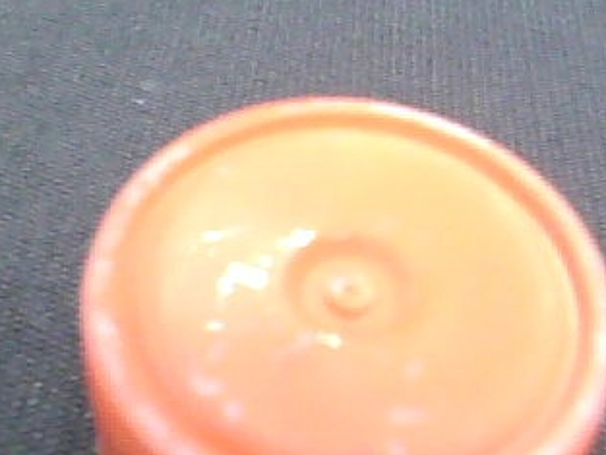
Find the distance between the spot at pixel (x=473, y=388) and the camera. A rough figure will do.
8 centimeters
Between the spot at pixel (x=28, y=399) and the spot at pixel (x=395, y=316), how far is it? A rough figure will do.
9 centimeters
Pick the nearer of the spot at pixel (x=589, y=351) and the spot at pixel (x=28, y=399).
the spot at pixel (x=589, y=351)
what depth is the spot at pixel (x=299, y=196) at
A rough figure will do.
9 centimeters
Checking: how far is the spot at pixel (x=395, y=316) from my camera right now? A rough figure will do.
8 centimeters
